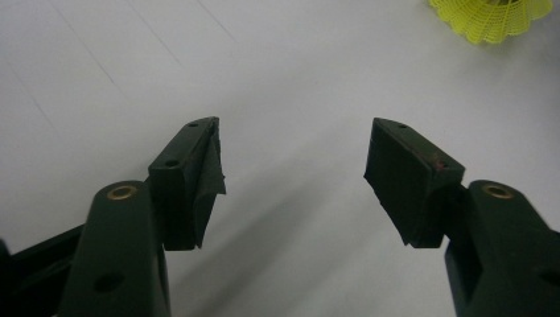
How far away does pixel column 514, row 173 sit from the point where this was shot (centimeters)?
It's roughly 15.0 cm from the lens.

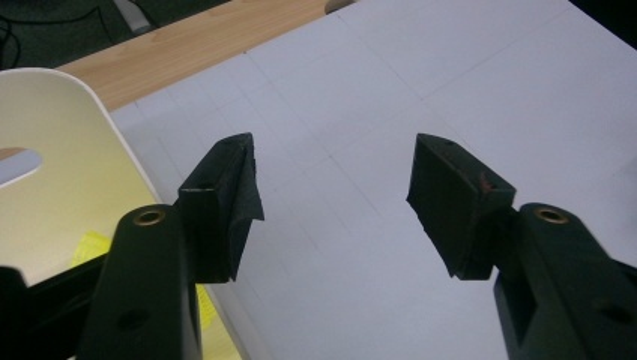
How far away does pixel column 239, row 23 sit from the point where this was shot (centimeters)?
It's roughly 38.7 cm from the lens.

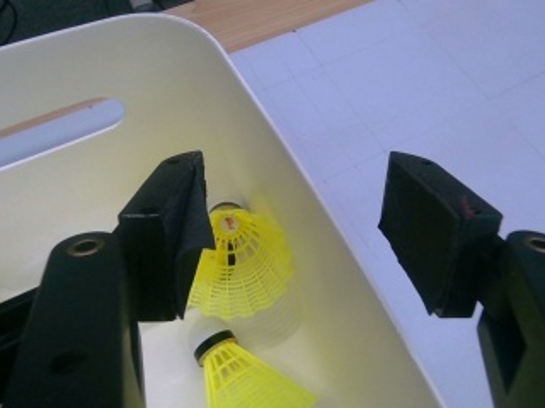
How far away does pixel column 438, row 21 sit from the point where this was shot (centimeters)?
It's roughly 37.2 cm from the lens.

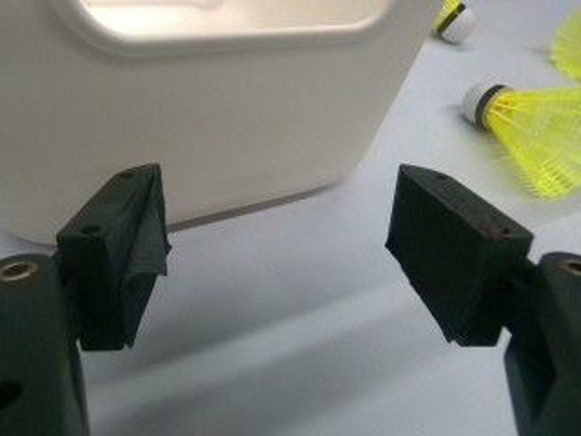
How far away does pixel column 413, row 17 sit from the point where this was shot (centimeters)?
It's roughly 13.3 cm from the lens.

